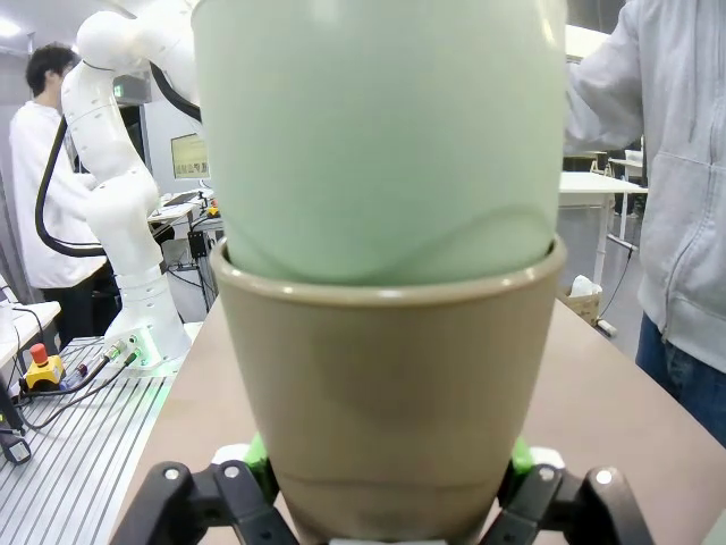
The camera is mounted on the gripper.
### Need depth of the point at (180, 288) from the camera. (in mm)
2476 millimeters.

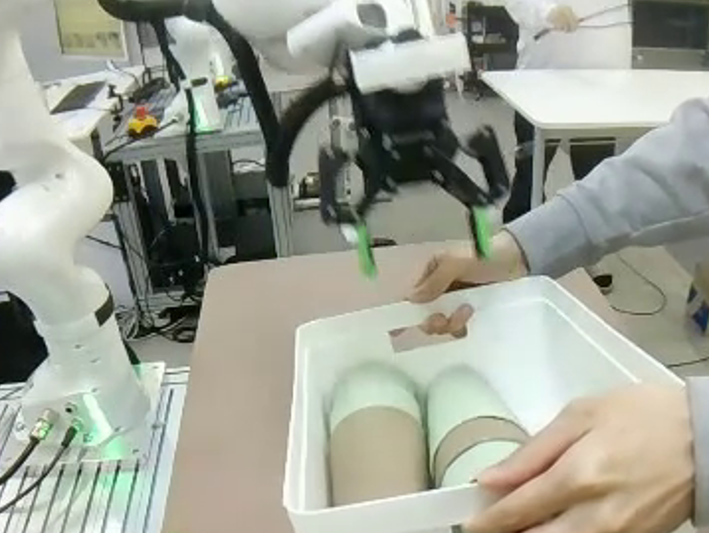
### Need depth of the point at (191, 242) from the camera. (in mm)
2806 millimeters.

